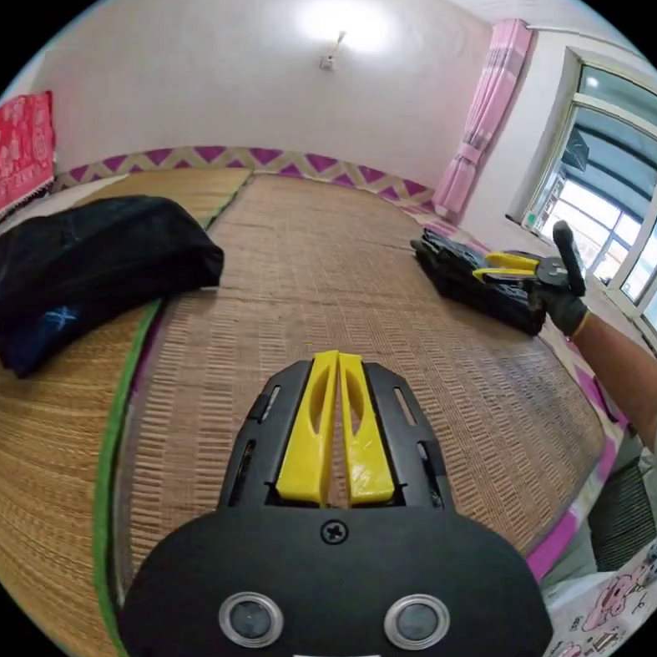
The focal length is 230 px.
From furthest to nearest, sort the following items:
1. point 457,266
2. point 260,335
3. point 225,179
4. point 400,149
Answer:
1. point 400,149
2. point 225,179
3. point 457,266
4. point 260,335

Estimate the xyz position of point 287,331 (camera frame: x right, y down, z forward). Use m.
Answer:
(-0.061, 0.004, 0.348)

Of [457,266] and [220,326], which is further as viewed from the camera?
[457,266]

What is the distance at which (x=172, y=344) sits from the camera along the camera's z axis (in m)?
0.277

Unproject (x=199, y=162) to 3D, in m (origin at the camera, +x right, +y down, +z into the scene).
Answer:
(-0.977, -1.269, 1.402)

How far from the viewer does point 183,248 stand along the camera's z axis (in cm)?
31.2

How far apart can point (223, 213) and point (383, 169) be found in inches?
62.60

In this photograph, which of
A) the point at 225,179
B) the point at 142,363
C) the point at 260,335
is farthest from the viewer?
the point at 225,179

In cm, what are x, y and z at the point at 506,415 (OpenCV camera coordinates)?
(30.4, 14.2, 31.3)

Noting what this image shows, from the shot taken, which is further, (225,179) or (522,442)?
(225,179)

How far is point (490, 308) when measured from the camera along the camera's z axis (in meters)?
0.553

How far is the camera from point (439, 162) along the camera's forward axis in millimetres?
1639

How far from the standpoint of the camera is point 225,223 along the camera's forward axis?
2.071ft

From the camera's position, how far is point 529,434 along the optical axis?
28.9 centimetres

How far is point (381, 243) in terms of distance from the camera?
76.3 cm

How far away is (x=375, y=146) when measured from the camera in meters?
1.562

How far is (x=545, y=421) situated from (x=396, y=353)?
353mm

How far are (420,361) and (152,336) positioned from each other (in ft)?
1.332

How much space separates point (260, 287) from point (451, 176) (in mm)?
1918

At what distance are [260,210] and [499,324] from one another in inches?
33.47

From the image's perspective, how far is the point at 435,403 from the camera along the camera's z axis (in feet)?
1.002

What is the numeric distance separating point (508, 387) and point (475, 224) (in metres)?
1.719

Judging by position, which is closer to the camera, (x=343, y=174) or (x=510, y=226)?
(x=510, y=226)
